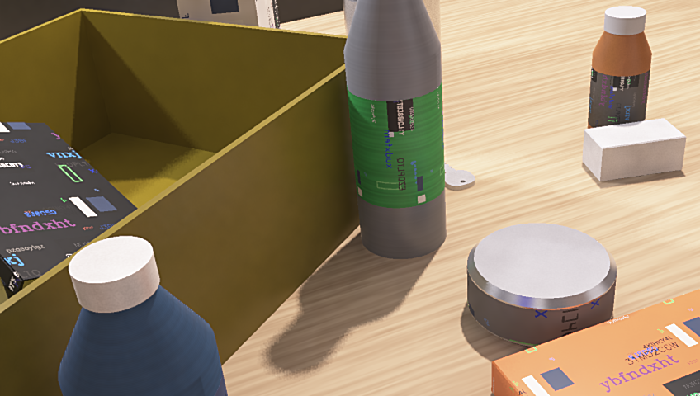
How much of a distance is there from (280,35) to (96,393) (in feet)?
1.22

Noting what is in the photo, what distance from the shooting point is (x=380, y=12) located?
47.0 centimetres

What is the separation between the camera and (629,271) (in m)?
0.51

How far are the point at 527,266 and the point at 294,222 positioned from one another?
0.474 ft

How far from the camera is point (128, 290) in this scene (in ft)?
0.94

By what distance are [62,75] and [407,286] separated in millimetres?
374

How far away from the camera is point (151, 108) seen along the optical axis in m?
0.72

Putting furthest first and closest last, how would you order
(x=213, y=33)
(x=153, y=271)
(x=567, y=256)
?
(x=213, y=33)
(x=567, y=256)
(x=153, y=271)

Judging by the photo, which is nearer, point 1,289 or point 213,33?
point 1,289

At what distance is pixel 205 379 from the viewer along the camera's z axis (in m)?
0.31

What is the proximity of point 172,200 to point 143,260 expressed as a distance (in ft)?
0.37

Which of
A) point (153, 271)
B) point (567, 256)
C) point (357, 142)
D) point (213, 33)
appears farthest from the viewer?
point (213, 33)

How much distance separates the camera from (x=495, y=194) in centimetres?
60.7

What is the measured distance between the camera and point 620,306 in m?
0.48

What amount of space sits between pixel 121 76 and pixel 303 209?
29.1 centimetres

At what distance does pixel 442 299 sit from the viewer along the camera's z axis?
50.2 cm

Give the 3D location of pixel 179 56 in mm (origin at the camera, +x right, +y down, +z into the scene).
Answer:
(-141, -117, 669)

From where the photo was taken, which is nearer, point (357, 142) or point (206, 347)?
point (206, 347)

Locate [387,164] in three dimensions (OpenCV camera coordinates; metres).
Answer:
(0.024, -0.021, 0.508)

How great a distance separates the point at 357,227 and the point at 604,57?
0.23m

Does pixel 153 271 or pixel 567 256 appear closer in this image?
pixel 153 271

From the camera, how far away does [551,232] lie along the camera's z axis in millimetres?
493

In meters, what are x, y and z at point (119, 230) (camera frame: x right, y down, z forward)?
(-0.106, 0.015, 0.372)
